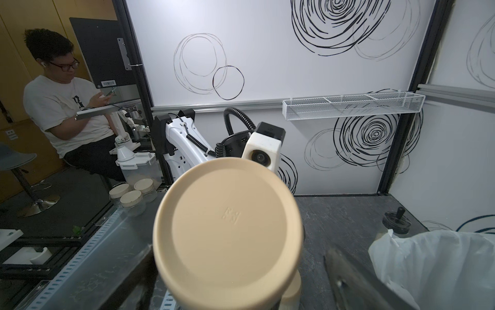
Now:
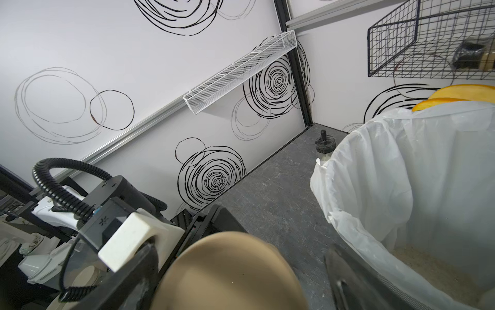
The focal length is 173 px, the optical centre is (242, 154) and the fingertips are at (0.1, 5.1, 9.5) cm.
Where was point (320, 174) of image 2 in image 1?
[390, 245]
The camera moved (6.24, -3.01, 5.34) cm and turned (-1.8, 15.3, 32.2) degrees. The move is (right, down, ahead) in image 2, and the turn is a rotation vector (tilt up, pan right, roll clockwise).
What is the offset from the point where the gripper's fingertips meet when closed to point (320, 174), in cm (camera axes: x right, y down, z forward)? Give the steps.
Match in image 1: (390, 245)
Lens distortion: small, but non-square pixels can throw off triangulation
Estimated depth ≈ 28.6 cm
Right of the camera ≈ 13.0 cm
Down from the camera ≈ 3.1 cm
From the fingertips = (right, down, depth) - fingertips = (13.0, 3.1, 28.6) - (0.1, 5.1, 9.5) = (12.9, -2.0, 19.1) cm
Would closing now pinch that exact spot? no
